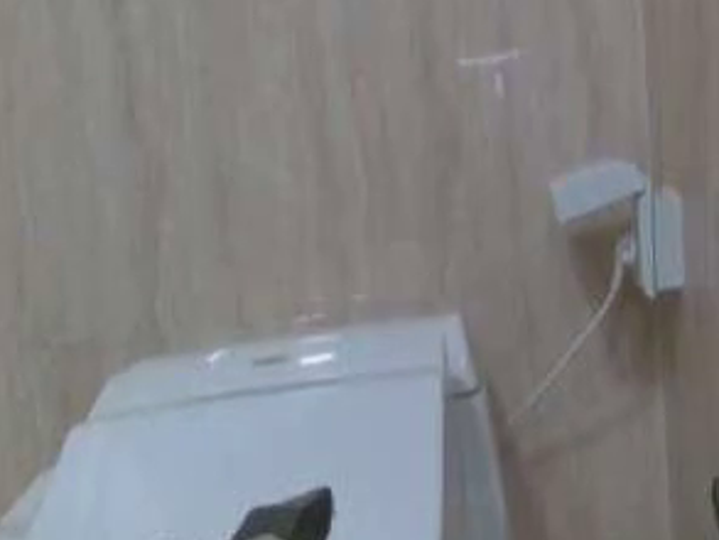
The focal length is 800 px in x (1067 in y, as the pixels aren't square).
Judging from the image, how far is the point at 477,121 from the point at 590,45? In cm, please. 16.2 cm
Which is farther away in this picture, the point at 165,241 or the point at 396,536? the point at 165,241
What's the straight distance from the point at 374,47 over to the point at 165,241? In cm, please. 33.4 cm
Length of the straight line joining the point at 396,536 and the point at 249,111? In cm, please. 55.4 cm
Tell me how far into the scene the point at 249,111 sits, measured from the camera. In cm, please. 107.6 cm
